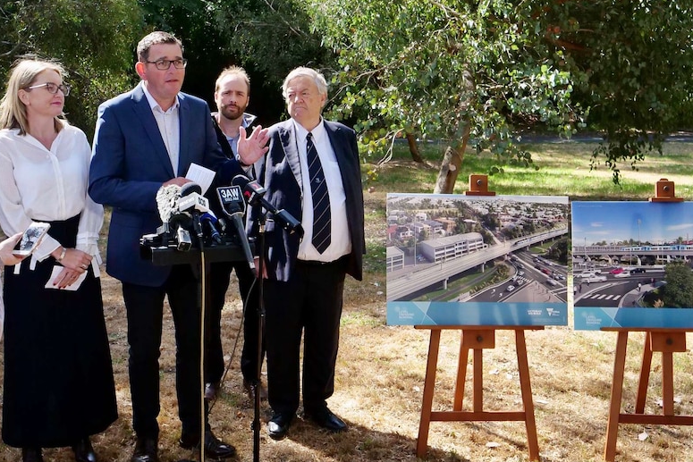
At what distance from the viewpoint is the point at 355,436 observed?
14.6 feet

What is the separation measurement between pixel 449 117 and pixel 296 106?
3.64m

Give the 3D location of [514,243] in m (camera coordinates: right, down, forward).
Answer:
(0.84, 0.06, 4.14)

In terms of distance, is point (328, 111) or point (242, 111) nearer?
point (242, 111)

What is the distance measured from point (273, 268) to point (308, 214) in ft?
1.15

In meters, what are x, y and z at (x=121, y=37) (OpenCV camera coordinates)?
(-3.35, -2.87, 12.34)

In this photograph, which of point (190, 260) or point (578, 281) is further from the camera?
point (578, 281)

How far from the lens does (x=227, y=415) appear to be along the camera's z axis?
4.76m

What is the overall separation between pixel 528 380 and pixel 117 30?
9969 mm

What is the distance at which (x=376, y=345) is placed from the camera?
6230mm

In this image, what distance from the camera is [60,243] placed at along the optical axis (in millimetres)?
3836

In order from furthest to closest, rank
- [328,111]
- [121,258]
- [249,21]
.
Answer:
[249,21] > [328,111] > [121,258]

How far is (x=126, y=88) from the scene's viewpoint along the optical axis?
13472 mm

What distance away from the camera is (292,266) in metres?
4.26

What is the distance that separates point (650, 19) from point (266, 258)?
601 cm

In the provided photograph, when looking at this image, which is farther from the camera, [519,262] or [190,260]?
[519,262]

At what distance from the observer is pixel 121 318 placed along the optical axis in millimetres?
7088

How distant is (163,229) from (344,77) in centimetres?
554

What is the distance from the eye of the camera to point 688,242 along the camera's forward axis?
4.06 meters

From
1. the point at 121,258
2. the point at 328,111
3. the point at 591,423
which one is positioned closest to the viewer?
the point at 121,258

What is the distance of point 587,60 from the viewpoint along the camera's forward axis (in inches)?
364

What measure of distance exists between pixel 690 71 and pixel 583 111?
5.32 ft

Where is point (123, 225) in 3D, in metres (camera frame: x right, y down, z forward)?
(-1.04, -0.03, 3.89)
